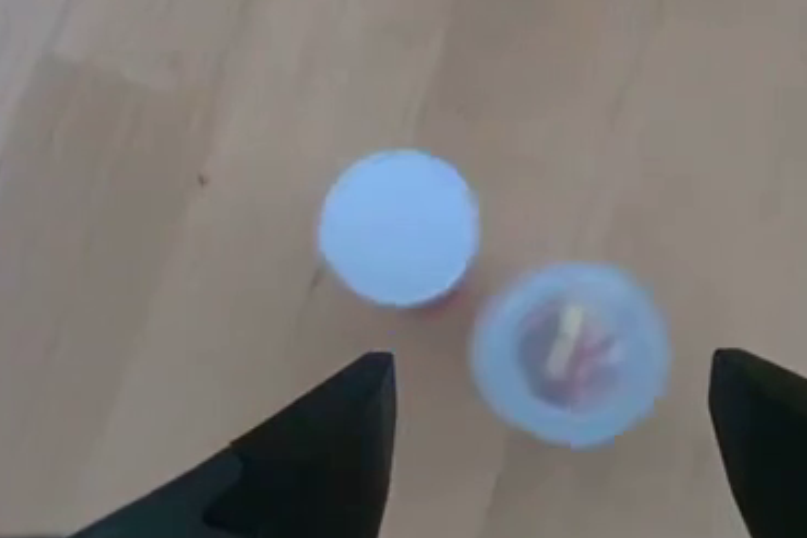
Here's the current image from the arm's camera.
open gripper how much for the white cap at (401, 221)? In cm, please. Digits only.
2.6
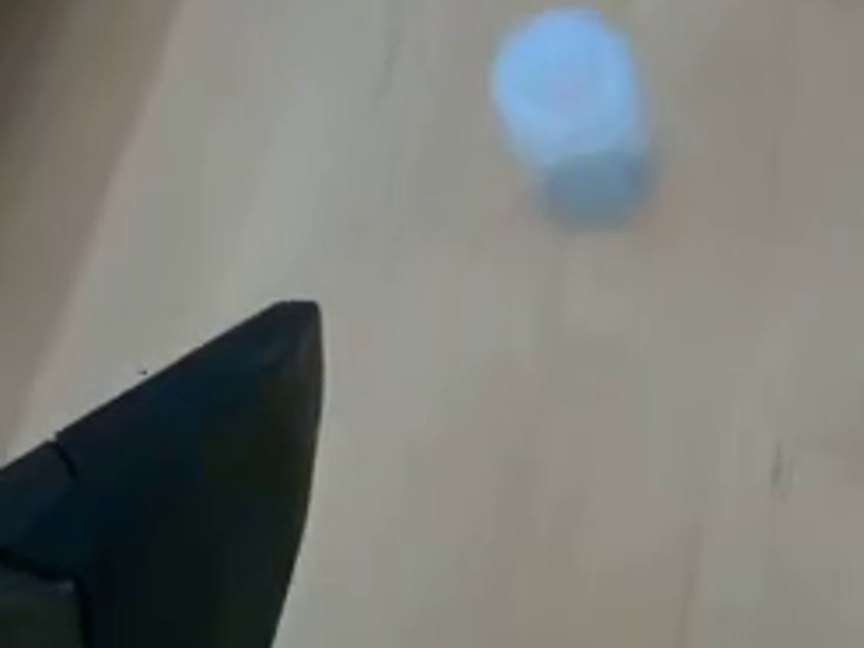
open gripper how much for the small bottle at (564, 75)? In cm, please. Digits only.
3.4
